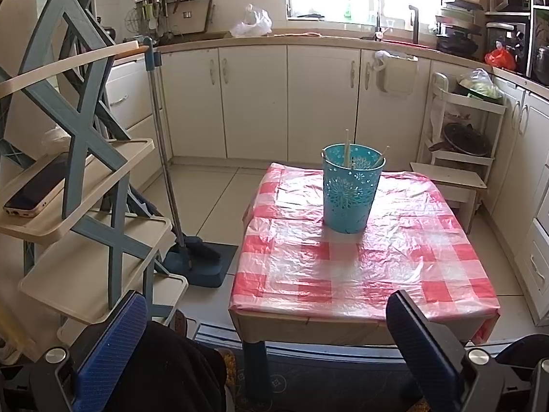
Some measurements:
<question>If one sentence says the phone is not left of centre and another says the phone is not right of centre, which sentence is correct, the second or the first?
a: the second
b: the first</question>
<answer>a</answer>
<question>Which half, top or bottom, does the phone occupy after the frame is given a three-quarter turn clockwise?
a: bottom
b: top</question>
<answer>a</answer>
